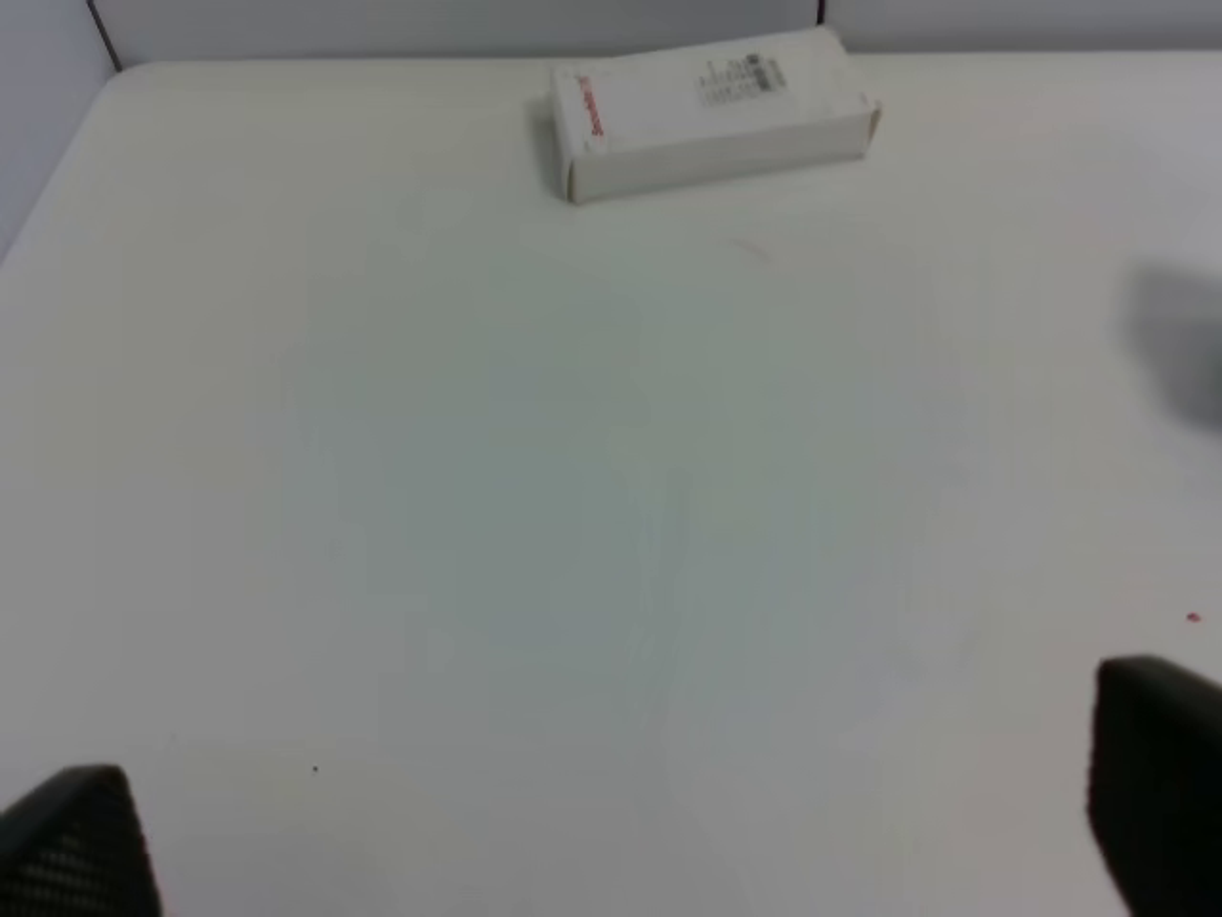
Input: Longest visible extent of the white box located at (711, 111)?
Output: The real-world length of the white box located at (711, 111) comes to approximately 6.2 in.
